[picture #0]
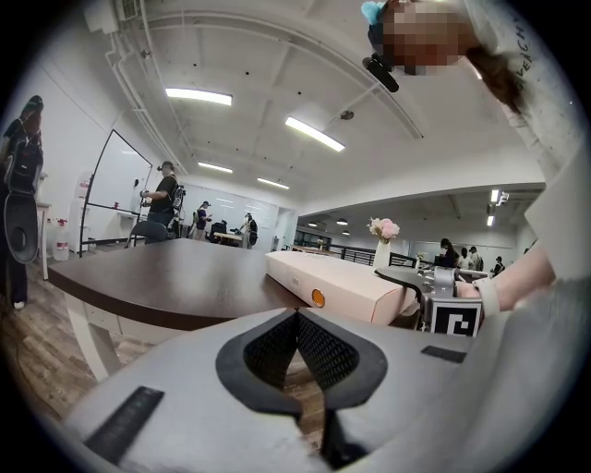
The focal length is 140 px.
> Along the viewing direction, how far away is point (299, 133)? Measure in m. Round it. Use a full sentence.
From the viewpoint of this photo, point (299, 133) is 3.2 meters away.
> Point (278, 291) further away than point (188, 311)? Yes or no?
yes
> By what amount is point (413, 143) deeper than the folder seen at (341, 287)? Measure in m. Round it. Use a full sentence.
The distance from the camera to point (413, 143) exceeds that to the folder seen at (341, 287) by 2.0 meters.
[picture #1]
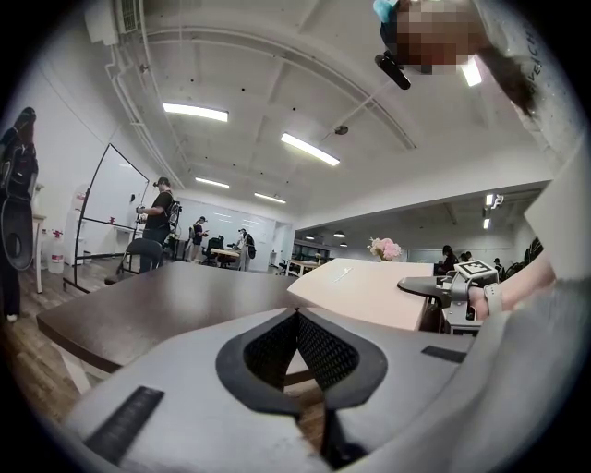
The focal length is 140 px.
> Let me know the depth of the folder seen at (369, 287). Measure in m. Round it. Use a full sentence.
The folder seen at (369, 287) has a depth from the camera of 0.3 meters.
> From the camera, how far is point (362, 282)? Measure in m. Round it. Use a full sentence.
From the viewpoint of this photo, point (362, 282) is 0.3 meters away.
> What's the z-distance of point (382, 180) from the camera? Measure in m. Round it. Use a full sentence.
From where the picture was taken, point (382, 180) is about 2.9 meters away.
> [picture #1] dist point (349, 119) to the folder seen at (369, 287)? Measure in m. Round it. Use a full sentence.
The folder seen at (369, 287) lies at a distance from point (349, 119) of about 3.3 meters.
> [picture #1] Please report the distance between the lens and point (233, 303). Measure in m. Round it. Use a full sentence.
From the look of it, point (233, 303) is 0.4 meters from the camera.
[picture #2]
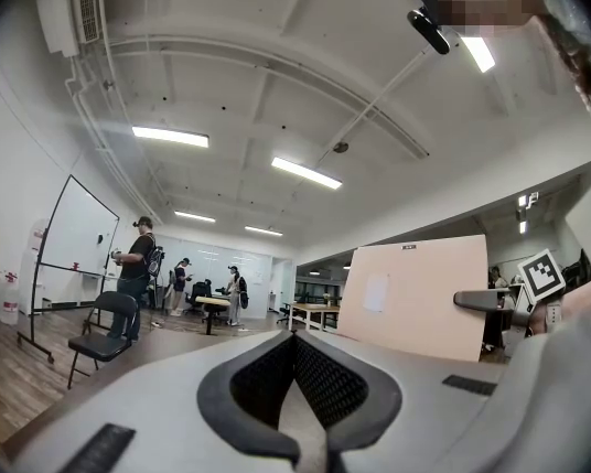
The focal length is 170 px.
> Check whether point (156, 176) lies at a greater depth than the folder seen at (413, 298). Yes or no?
yes
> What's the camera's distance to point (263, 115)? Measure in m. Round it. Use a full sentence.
In this image, the depth of point (263, 115) is roughly 2.5 meters.
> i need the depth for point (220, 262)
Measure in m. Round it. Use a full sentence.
The range from the camera to point (220, 262) is 5.2 meters.
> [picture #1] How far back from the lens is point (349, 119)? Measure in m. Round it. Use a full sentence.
Point (349, 119) has a depth from the camera of 2.2 meters.
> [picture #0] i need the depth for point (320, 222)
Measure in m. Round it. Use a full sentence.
The distance between the lens and point (320, 222) is 5.9 meters.
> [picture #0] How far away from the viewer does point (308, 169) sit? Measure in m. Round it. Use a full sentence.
The camera sees point (308, 169) at a depth of 5.1 meters.
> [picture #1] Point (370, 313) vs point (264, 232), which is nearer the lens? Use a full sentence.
Of point (370, 313) and point (264, 232), the camera is closer to point (370, 313).
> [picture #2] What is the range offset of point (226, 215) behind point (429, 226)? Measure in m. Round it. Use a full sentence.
From the viewpoint, point (226, 215) is farther than point (429, 226) by approximately 3.3 meters.
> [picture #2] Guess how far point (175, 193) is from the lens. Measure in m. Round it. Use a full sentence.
The depth of point (175, 193) is 4.7 meters.
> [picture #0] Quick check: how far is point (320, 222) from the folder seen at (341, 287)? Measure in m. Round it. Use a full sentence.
The vector from point (320, 222) to the folder seen at (341, 287) has a length of 5.9 meters.
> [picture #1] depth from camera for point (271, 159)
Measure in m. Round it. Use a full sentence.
The depth of point (271, 159) is 4.1 meters.
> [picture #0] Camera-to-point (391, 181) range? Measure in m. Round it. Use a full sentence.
Point (391, 181) lies at roughly 2.6 meters from the camera.
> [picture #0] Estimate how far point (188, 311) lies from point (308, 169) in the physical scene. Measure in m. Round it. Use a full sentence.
Measured point to point, point (308, 169) and point (188, 311) are 5.7 meters apart.
